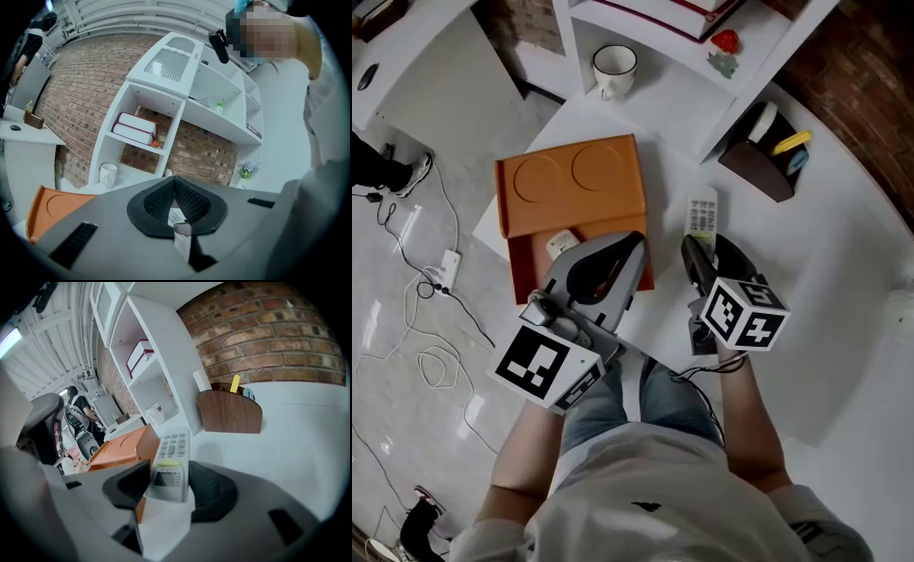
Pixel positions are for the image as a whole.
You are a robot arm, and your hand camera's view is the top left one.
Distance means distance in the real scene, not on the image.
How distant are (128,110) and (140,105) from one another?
13.8cm

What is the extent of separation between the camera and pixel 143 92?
0.355m

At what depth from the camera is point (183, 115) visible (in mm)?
522

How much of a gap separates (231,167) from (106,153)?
1.022m

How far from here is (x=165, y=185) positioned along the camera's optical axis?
82 millimetres

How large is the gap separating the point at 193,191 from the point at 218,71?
99.2 centimetres

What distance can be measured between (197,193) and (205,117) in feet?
1.476

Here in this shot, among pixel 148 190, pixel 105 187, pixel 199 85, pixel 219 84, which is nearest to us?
pixel 148 190

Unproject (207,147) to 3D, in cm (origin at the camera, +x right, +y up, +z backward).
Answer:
(29.8, -10.0, -68.8)

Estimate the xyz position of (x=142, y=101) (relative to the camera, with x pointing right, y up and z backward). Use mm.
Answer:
(-180, 208, -451)

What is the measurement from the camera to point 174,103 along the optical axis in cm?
38.5

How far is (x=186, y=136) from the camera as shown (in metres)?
0.661

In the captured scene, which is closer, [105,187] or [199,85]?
[105,187]

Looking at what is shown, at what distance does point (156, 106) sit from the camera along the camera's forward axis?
1.548ft

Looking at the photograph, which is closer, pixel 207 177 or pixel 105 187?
pixel 105 187

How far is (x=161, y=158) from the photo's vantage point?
1.271ft

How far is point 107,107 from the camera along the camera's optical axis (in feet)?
1.839
